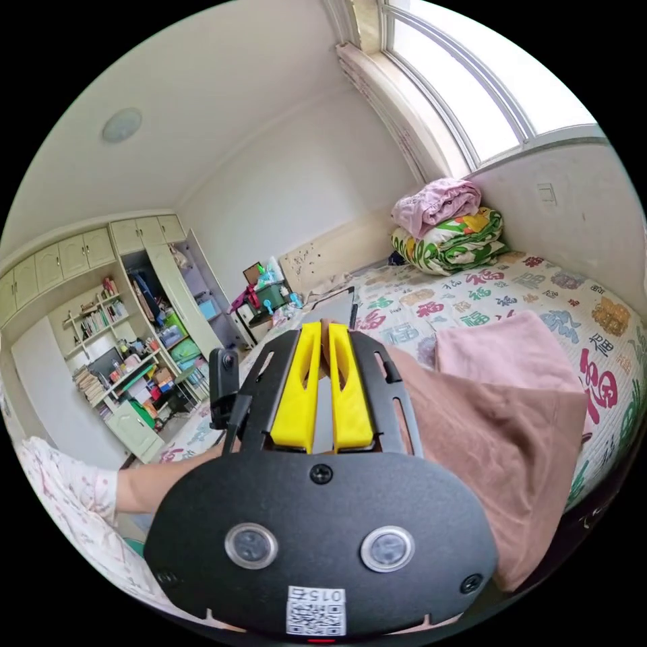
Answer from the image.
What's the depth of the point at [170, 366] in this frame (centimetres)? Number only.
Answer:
274.9
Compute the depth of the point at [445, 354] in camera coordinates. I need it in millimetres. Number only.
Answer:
580
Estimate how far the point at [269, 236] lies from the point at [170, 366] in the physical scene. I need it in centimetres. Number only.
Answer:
297.5
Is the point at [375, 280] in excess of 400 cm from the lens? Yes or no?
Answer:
No
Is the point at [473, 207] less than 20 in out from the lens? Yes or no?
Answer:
No
